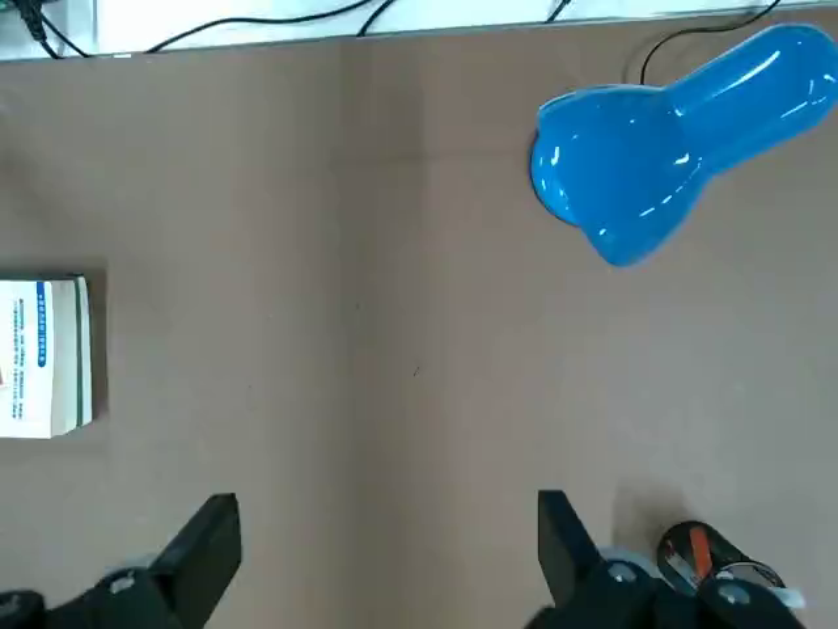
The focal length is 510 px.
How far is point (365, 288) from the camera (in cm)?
57.8
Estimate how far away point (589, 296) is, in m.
0.57
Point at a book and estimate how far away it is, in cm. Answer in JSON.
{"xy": [45, 313], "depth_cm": 53.5}
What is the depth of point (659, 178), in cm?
26.4
